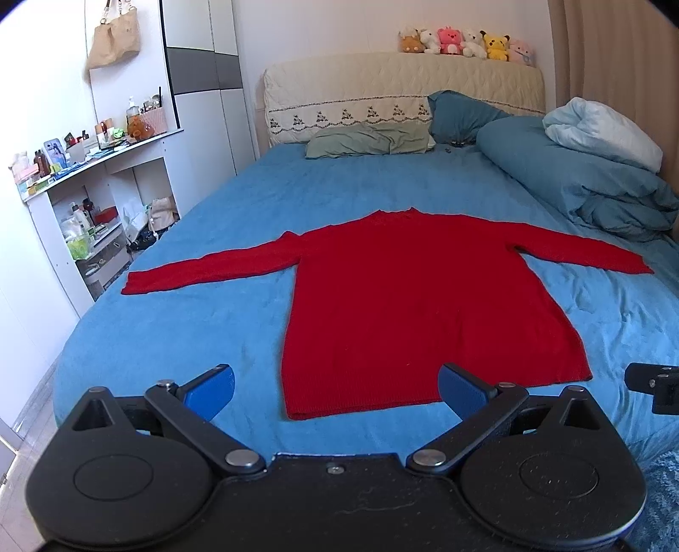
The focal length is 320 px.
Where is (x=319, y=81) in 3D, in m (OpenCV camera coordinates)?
(-0.098, -1.307, 1.599)

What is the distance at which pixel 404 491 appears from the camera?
52mm

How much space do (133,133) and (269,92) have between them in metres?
1.024

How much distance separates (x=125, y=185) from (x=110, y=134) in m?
0.279

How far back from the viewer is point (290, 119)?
1.743m

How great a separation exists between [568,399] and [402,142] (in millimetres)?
1584

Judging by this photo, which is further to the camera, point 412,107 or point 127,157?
point 412,107

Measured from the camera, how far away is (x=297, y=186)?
1086 mm

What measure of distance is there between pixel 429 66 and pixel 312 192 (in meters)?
1.307

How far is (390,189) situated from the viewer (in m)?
0.987

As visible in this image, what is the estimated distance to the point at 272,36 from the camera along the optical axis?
1.462 metres

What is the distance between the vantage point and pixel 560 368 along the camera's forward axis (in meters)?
0.332

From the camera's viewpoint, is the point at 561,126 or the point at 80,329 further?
the point at 561,126

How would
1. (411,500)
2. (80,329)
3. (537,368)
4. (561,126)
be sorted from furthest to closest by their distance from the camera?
(561,126), (80,329), (537,368), (411,500)

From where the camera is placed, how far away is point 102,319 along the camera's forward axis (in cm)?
49.7

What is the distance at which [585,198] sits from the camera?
635mm

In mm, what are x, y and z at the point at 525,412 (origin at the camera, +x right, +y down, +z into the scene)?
(60, 36, 83)

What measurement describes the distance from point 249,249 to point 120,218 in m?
1.025

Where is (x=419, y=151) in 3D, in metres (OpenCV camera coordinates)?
(0.414, -0.721, 1.419)

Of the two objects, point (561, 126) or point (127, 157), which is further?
point (127, 157)

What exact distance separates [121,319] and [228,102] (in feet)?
4.999

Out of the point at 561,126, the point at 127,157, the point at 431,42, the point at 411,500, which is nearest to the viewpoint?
the point at 411,500

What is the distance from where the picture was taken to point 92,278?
3.475ft
